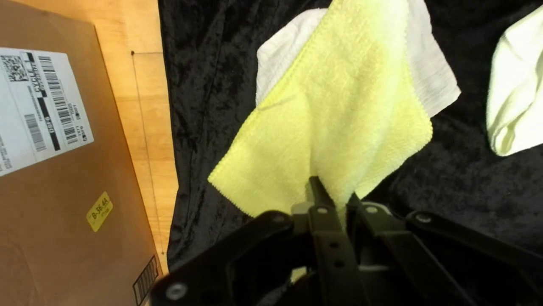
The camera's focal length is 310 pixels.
depth to the spot at column 351, row 209: 136mm
camera proximity the spot at column 413, row 196 vs the spot at column 469, row 21: the spot at column 469, row 21
sensor-to-spot at column 61, row 52 distance: 343mm
nearest to cam (the spot at column 208, row 284|the spot at column 135, row 209): the spot at column 208, row 284
distance between the spot at column 425, row 260 and the spot at column 351, row 209: 47mm
camera range to the spot at column 425, row 260: 90mm
Distance (the spot at column 135, row 209, the spot at column 61, row 52): 223mm
